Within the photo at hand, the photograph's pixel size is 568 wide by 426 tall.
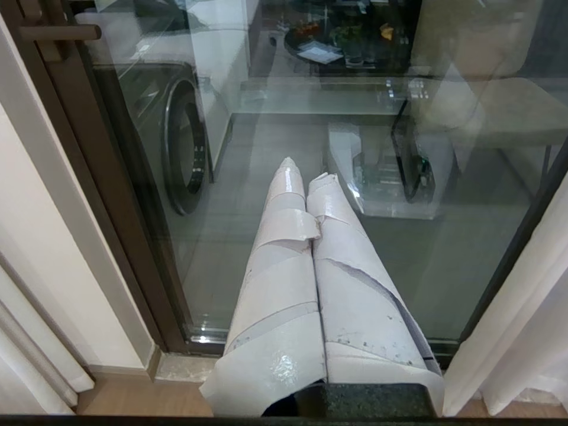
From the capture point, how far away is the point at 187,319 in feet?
4.01

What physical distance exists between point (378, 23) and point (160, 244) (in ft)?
2.29

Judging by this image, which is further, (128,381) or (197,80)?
(128,381)

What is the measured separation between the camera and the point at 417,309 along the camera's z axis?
3.628 ft

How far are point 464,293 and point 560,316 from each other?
0.810ft

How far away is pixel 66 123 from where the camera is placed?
69.9cm

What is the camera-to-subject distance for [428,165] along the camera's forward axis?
772 mm

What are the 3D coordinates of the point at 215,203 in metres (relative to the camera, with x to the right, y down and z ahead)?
(-0.157, -0.020, 0.885)

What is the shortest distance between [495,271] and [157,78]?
0.89 meters

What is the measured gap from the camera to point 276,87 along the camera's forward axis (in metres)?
0.68

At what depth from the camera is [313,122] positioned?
0.72 meters

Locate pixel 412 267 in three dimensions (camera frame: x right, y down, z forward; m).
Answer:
(0.323, 0.139, 0.986)

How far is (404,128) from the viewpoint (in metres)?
0.72

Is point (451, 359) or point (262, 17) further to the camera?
point (451, 359)

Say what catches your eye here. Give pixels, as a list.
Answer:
- glass (259, 131)

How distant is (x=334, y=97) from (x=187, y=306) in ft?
2.61

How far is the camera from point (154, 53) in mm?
649

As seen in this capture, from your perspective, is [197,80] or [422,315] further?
[422,315]
